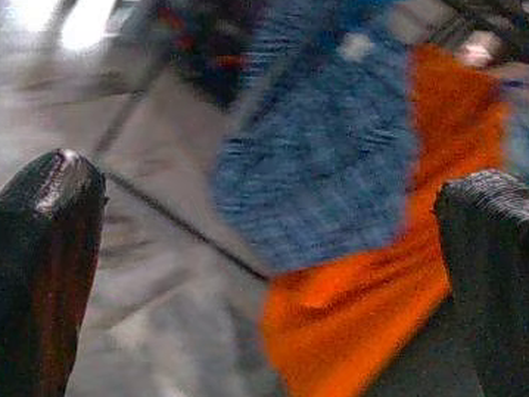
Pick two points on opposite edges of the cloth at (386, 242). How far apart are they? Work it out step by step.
Physical size ≈ 55.3 cm
Endpoints: (292, 395), (490, 77)
Size in pixels = sqrt((490 - 292)^2 + (395 - 77)^2) = 375 px
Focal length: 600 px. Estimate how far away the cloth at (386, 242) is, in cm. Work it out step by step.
Distance from the camera = focal length * physical size / size in pixels = 600 * 55.3 / 375 = 88.5 cm
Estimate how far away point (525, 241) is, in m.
0.07
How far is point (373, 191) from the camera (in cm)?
79.2
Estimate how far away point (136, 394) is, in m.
1.01
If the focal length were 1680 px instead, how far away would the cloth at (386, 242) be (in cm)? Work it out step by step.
Distance from the camera = focal length * physical size / size in pixels = 1680 * 55.3 / 375 = 247.7 cm
